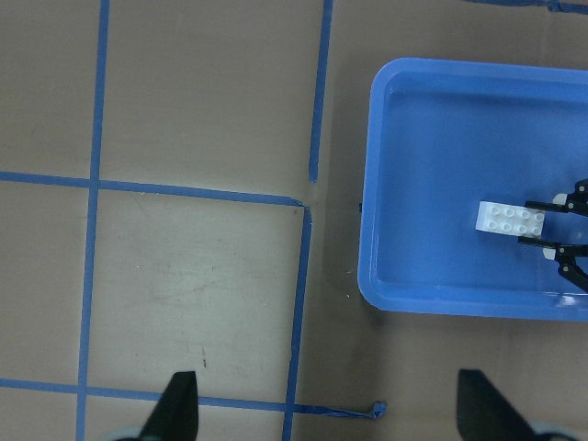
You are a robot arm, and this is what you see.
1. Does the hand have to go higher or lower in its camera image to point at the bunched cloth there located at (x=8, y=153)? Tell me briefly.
The camera can't see the bunched cloth there from here.
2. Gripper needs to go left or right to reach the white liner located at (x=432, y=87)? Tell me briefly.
I can't answer that: there isn't a white liner in the photo.
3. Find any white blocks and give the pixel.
(x=510, y=218)
